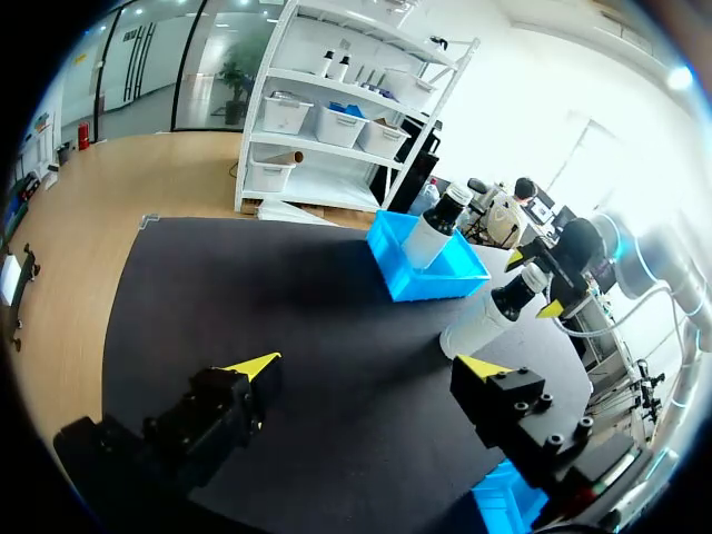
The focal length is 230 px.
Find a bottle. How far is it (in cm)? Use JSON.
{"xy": [436, 227], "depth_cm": 35.6}
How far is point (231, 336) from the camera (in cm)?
24.6
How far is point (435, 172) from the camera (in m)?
2.166
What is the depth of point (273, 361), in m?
0.092
